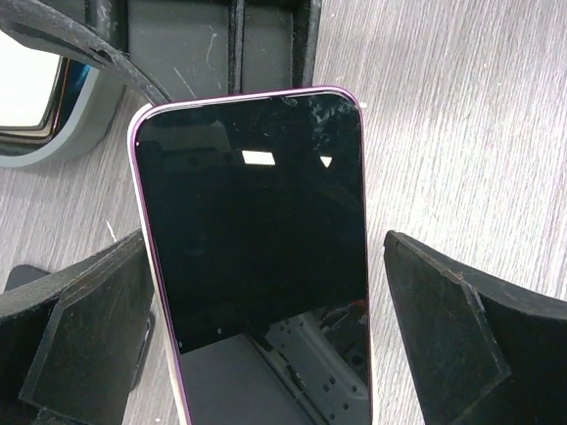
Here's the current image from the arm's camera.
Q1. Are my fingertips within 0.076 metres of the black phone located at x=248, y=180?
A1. yes

